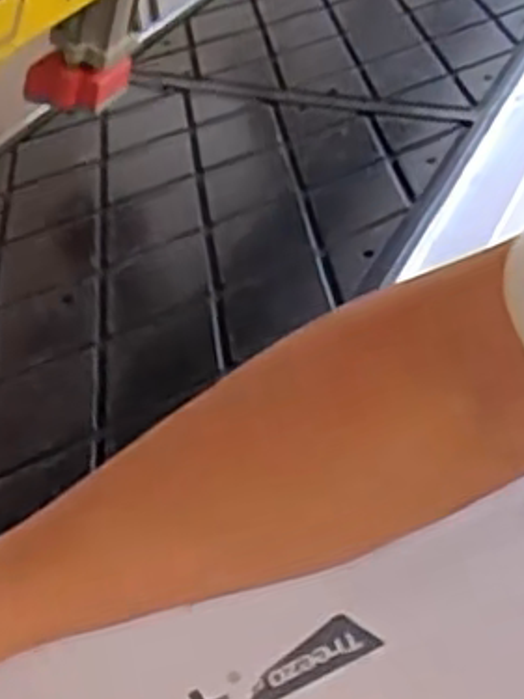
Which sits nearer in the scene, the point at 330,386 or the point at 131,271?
the point at 330,386

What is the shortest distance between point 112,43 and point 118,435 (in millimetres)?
423

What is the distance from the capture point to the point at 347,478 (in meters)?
0.40

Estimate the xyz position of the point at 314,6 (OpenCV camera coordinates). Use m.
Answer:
(0.068, -0.453, 1.406)

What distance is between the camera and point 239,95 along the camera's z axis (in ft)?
3.79

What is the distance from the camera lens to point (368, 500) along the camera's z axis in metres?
0.41

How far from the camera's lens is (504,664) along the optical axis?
0.53 metres

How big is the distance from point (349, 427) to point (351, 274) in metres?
0.47

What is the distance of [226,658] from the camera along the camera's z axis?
520 mm

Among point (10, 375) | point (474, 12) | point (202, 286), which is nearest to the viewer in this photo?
point (10, 375)

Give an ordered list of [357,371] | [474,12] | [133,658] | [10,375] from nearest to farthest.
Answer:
[357,371] → [133,658] → [10,375] → [474,12]

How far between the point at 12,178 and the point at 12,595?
0.66m

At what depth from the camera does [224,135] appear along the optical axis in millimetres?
1073

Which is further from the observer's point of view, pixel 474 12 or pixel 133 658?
pixel 474 12

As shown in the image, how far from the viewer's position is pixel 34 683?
1.644ft

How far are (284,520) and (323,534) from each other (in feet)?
0.06

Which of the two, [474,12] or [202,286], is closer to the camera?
[202,286]

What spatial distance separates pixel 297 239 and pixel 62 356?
24.4cm

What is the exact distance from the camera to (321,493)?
0.40m

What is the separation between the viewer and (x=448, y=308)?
1.275 feet

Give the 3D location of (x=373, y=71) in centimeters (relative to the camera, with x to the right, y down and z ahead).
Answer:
(12.4, -31.2, 120.1)

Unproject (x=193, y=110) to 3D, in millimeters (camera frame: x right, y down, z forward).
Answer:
(-74, -253, 1122)

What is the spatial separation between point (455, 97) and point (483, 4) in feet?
0.98
